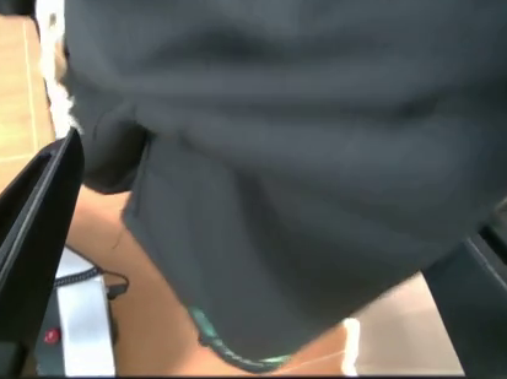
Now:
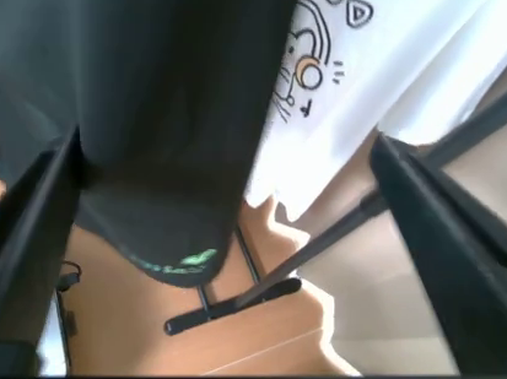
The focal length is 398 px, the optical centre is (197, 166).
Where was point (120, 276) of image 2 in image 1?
[160, 287]
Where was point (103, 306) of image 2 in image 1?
[143, 314]
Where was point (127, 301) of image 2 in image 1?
[165, 311]
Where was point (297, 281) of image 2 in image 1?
hidden
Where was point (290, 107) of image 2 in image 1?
hidden
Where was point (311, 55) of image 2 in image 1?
hidden
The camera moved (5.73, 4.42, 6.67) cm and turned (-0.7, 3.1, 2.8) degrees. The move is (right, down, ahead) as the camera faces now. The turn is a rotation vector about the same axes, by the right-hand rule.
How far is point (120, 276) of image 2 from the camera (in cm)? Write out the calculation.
Same point in image 1: (160, 287)
Lens distortion: small
Corrected for the turn = (160, 287) rotated by (0.7, -3.1, -2.8) degrees = (144, 285)
Shift in x = 144 - 120 = 24 px
Pixels from centre = 144 - 197 = -53 px
Depth = (focal length * move right - pixels from centre * move ahead) / shift = (398 * 5.73 - (-53) * 6.67) / 24 = (2280.54 - (-353.51)) / 24 = 2634.05 / 24 = 109.8 cm
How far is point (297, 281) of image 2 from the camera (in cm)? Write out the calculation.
Same point in image 1: hidden, so can't triangulate
Depth ≈ 113.9 cm
